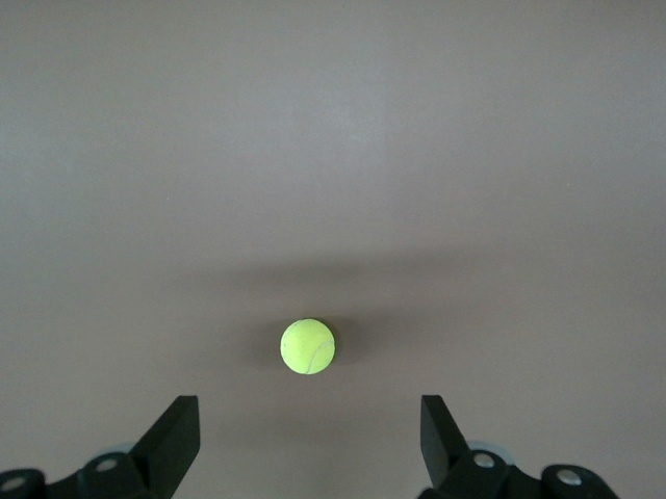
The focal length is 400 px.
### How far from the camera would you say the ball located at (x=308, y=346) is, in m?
The ball located at (x=308, y=346) sits about 0.468 m away.

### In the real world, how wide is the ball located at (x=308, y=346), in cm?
Maybe 6.5 cm.

